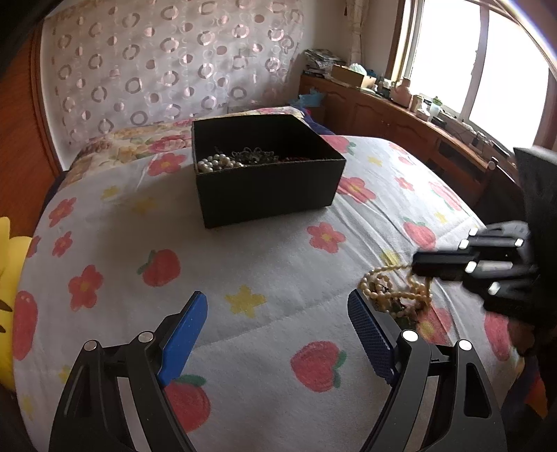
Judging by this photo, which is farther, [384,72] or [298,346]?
[384,72]

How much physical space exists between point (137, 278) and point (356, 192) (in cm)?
24.2

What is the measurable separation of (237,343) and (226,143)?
0.215 meters

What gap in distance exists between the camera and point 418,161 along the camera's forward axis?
0.356 metres

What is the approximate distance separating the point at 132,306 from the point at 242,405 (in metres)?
0.101

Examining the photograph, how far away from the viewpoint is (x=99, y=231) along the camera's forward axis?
0.523 feet

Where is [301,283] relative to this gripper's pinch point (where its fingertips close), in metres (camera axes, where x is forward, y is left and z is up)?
(0.023, -0.017, 0.000)

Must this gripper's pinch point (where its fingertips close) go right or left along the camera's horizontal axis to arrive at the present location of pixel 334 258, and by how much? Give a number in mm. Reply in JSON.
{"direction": "right", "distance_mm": 47}

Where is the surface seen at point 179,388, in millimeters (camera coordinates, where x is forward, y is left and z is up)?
(93, 59, -91)

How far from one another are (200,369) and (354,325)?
0.093 metres

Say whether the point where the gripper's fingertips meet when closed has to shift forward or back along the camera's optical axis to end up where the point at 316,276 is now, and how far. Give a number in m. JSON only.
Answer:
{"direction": "forward", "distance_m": 0.028}

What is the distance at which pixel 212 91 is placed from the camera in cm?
151.5

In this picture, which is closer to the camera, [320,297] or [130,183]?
[320,297]

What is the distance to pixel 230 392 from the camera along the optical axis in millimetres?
98

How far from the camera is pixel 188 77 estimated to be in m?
1.311

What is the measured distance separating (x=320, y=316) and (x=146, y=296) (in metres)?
0.125

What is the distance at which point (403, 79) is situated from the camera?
3.466 feet

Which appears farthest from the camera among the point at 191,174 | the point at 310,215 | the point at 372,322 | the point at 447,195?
the point at 447,195

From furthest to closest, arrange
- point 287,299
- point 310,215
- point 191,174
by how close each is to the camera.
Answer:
point 191,174 → point 310,215 → point 287,299

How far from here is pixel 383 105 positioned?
114.6 centimetres

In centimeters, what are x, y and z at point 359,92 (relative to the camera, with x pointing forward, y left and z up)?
(126.2, -61.6, 108.9)

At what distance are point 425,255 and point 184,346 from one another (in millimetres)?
170

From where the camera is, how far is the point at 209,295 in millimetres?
138

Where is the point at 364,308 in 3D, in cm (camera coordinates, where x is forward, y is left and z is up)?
(9.0, -4.0, -3.4)

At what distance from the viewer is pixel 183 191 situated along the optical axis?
0.207 metres

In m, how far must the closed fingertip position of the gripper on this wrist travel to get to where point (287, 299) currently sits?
0.017

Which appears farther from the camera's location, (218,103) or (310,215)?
(218,103)
